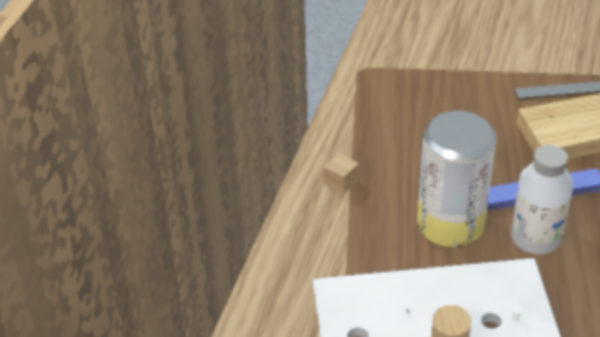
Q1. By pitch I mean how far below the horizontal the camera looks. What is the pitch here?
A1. 43°

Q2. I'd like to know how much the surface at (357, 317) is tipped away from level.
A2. 0°

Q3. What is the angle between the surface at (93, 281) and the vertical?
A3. 0°

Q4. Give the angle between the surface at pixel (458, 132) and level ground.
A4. 0°

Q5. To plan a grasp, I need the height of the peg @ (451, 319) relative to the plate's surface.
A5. 4cm

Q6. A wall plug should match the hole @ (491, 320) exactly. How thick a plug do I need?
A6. 2cm

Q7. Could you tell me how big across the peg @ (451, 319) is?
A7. 3cm

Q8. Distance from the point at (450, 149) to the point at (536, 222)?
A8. 12cm

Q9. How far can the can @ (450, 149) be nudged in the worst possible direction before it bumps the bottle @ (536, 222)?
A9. 3cm

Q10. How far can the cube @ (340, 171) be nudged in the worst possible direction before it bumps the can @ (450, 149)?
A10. 8cm

